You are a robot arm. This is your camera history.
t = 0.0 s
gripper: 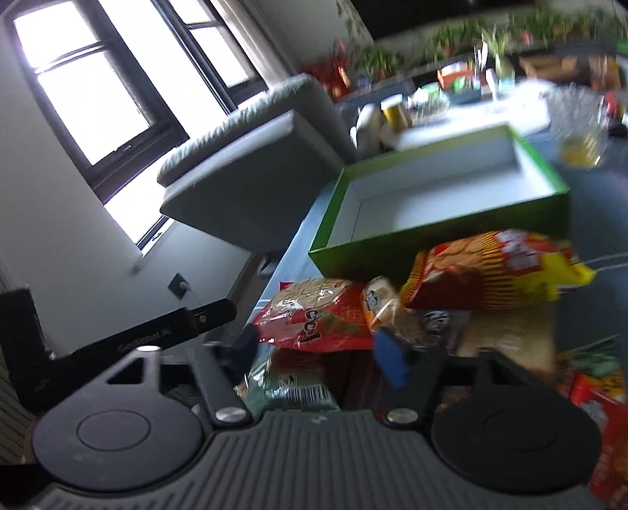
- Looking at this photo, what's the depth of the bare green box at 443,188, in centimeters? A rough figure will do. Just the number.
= 39
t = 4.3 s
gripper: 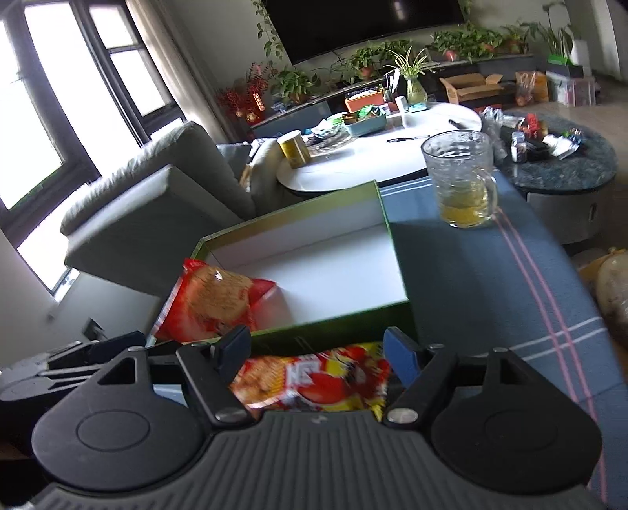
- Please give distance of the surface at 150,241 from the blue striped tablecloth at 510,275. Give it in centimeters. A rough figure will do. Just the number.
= 73
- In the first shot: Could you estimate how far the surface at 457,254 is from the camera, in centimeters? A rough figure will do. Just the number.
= 19
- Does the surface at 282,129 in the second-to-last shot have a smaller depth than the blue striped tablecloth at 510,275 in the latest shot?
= No.
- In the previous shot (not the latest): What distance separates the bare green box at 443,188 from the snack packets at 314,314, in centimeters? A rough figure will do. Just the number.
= 28
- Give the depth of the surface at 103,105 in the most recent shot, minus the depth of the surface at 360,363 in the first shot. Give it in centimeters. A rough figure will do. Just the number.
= 102
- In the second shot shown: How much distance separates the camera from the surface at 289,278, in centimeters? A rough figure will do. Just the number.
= 38
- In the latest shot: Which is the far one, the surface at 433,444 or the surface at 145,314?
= surface at 145,314
